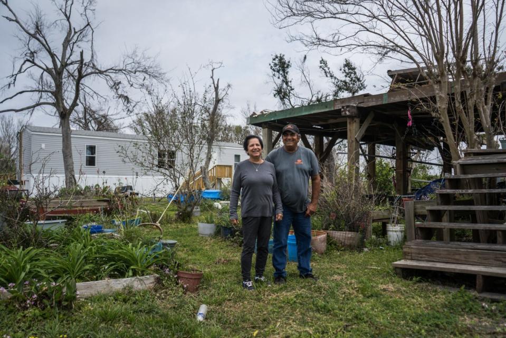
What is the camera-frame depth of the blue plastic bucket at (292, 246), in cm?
532.8
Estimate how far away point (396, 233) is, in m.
6.21
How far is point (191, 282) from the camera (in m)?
3.81
